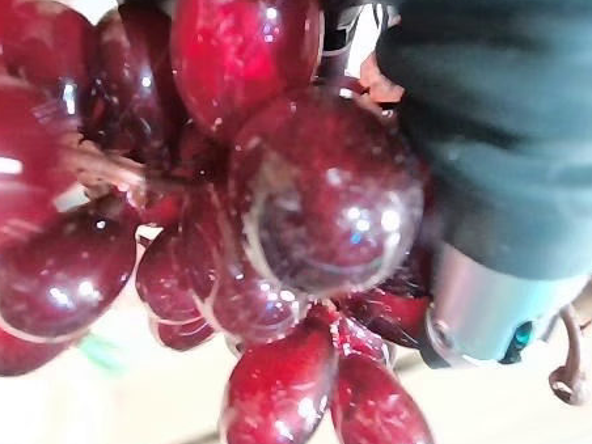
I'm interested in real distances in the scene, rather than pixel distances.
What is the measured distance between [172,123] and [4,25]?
1.17 inches

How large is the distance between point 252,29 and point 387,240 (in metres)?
0.036

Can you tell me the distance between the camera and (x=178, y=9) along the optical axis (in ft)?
0.203

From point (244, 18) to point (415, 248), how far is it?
1.76 inches

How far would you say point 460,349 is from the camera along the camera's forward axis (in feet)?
0.236

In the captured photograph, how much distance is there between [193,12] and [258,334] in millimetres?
56

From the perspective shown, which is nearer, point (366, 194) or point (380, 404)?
point (366, 194)

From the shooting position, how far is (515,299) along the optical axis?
62mm

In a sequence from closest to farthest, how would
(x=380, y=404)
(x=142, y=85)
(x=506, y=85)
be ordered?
(x=506, y=85) → (x=142, y=85) → (x=380, y=404)

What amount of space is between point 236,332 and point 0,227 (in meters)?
0.042

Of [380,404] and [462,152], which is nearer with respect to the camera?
[462,152]

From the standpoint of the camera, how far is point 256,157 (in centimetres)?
6.1

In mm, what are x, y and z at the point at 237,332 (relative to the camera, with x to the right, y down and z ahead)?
(-11, 20, 76)

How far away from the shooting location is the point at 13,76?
65 mm

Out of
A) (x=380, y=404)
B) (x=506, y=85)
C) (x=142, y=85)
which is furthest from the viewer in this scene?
(x=380, y=404)

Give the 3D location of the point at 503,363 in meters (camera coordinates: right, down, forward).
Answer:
(0.036, 0.024, 0.072)

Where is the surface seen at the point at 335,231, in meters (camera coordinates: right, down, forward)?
(0.005, 0.001, 0.056)

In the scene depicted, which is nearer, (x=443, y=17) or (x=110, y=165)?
(x=443, y=17)

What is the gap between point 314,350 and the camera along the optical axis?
91 millimetres

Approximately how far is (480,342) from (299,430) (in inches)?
1.62

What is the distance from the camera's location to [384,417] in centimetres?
9.2

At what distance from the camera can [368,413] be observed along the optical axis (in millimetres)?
93

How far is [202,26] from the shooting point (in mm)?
60
